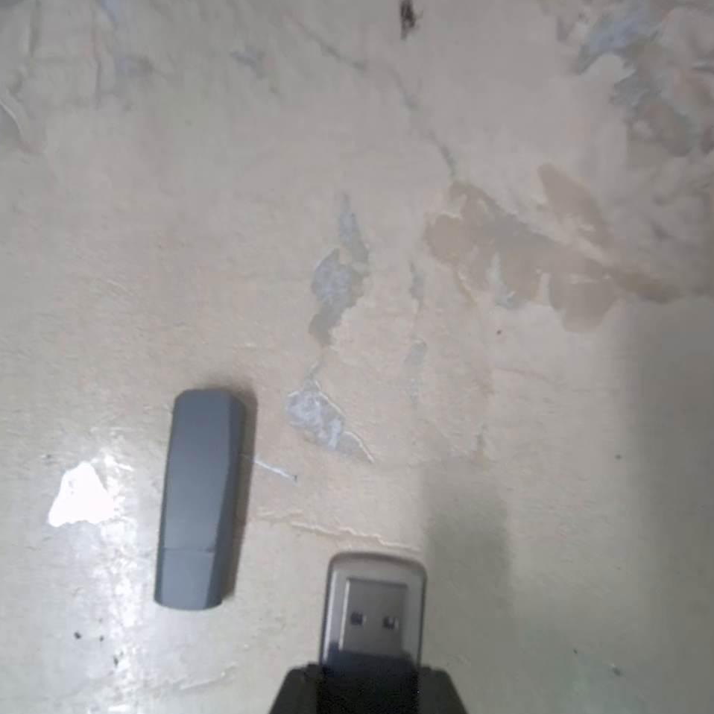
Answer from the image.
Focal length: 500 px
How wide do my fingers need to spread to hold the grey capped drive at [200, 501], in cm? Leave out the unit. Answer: 2.1
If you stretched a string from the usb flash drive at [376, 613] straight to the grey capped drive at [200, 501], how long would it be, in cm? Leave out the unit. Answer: 6.3
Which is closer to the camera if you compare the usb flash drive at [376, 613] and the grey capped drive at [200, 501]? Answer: usb flash drive
